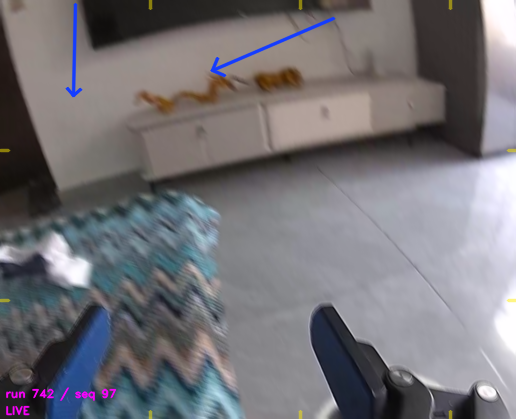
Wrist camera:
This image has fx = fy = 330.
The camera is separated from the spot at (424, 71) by 185.3cm.
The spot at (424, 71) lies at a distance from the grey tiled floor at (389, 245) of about 145.3cm.
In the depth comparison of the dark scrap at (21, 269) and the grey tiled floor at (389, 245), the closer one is the dark scrap.
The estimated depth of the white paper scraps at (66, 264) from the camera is 37.1cm.
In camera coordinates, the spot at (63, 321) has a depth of 31.8cm.
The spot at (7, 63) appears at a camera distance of 172.5cm.
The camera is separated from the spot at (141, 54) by 148.7cm.
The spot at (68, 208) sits 166.8cm from the camera.
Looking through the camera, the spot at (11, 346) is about 28.1cm away.
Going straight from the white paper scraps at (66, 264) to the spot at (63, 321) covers 8.5cm.
